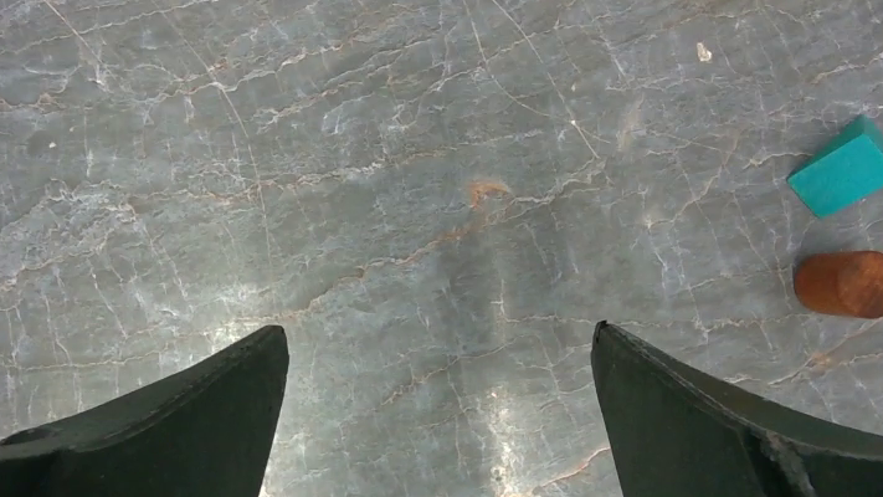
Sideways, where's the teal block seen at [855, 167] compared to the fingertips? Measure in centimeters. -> 18.4 to the right
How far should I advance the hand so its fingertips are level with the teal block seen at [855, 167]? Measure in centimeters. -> 10.5
